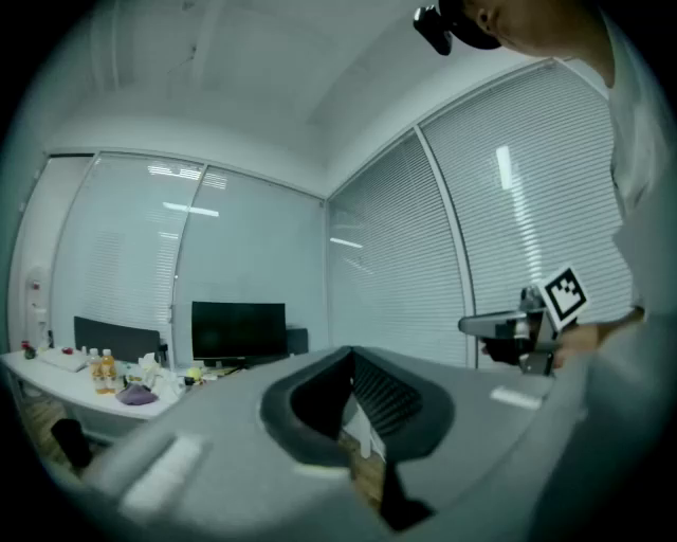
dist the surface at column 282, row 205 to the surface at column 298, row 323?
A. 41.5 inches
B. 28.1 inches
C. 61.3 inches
A. 41.5 inches
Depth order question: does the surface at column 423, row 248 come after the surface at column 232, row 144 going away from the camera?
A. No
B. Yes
A. No
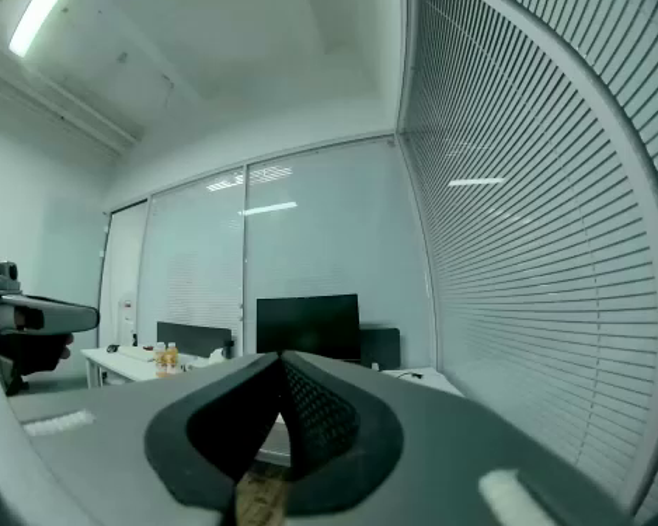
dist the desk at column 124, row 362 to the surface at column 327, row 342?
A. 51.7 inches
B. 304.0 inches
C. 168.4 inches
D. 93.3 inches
A. 51.7 inches
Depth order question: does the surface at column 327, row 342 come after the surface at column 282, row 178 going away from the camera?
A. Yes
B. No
B. No
